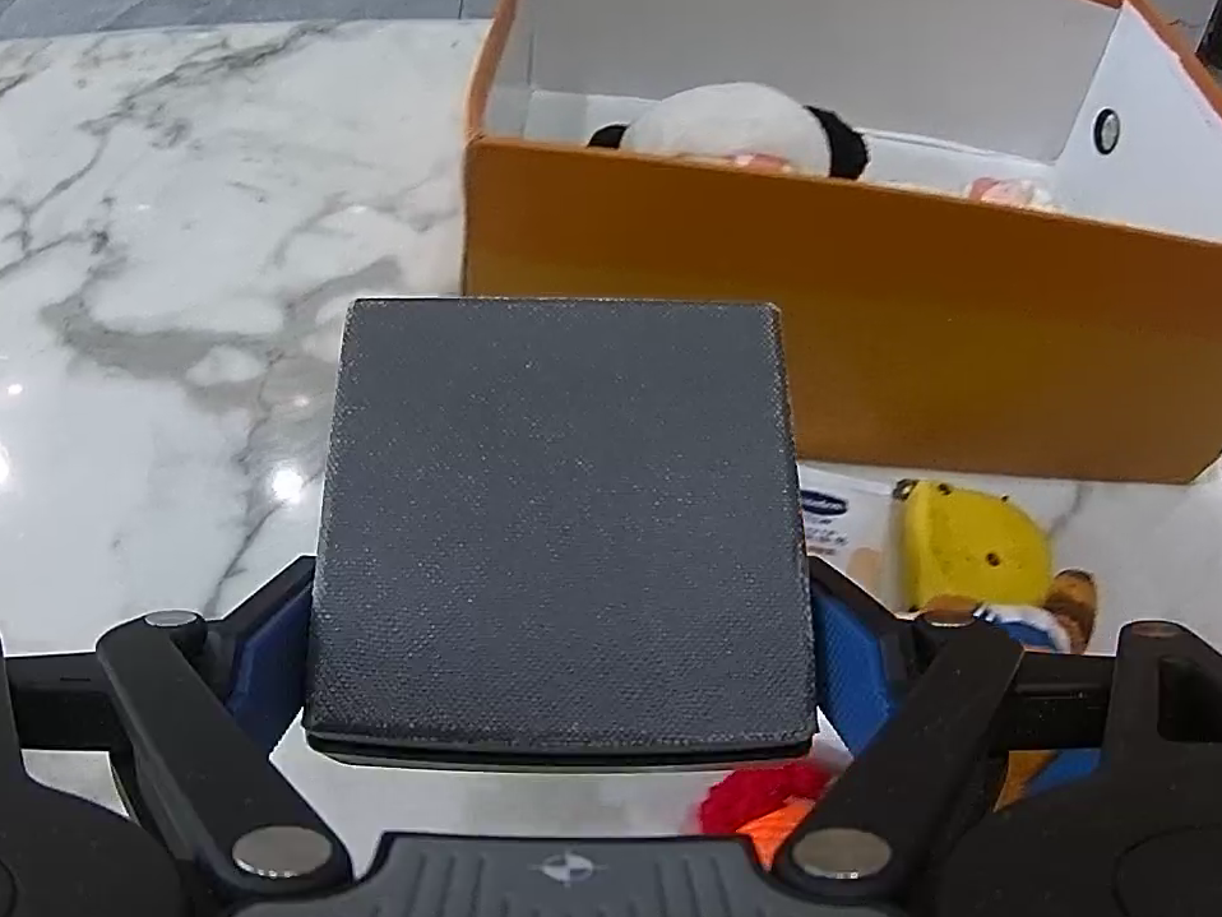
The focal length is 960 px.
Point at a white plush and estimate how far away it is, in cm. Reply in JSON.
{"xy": [712, 120], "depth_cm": 34.2}
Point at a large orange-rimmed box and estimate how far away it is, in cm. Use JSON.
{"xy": [1109, 333], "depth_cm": 26.5}
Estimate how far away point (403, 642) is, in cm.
11.5
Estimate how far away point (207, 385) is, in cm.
32.4
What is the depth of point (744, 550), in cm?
12.1
